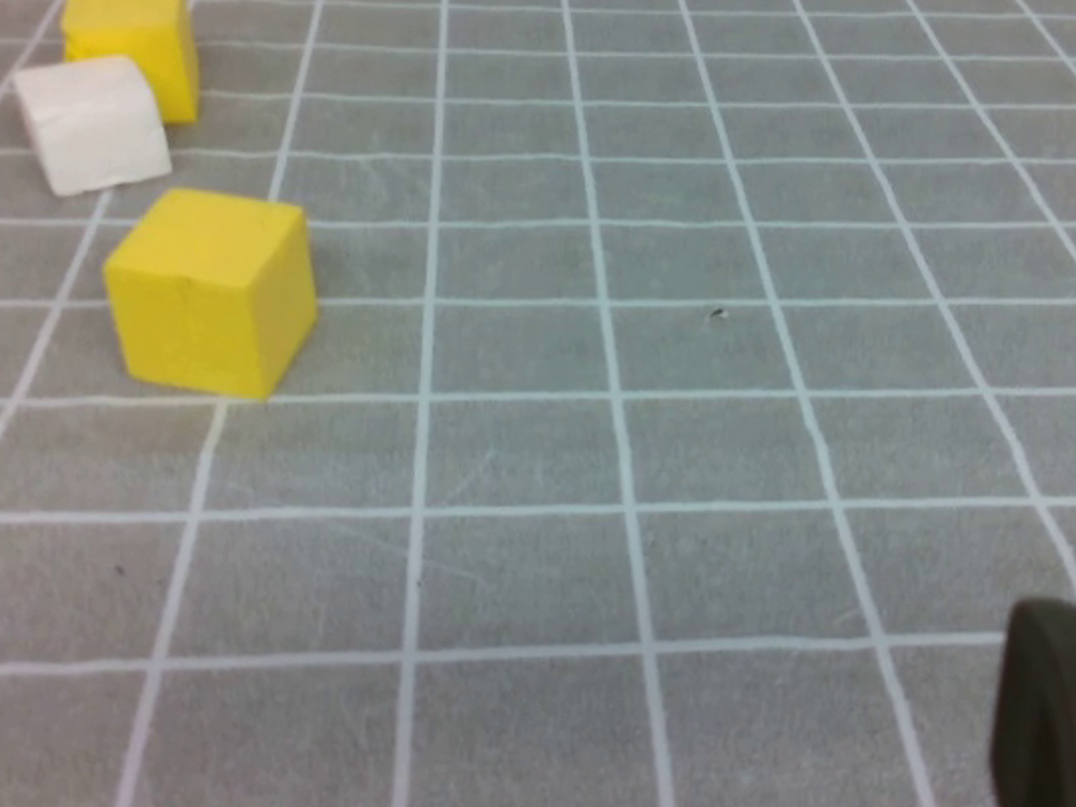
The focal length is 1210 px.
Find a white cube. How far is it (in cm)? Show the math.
Position in the image: (93, 115)
Opposite edges: (80, 60), (105, 188)
Size in the image = √((105 − 80)² + (188 − 60)²) = 130 px
Actual size ≈ 3.9 cm
Depth = focal length × actual size ÷ size in the image = 1210 × 3.9 ÷ 130 = 36.3 cm
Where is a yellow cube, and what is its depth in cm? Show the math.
Position in the image: (213, 295)
Opposite edges: (105, 277), (315, 307)
Size in the image = √((315 − 105)² + (307 − 277)²) = 212 px
Actual size ≈ 5.3 cm
Depth = focal length × actual size ÷ size in the image = 1210 × 5.3 ÷ 212 = 30.2 cm
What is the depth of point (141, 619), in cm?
24.9
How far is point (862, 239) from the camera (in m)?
0.372
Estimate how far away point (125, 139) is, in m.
0.366
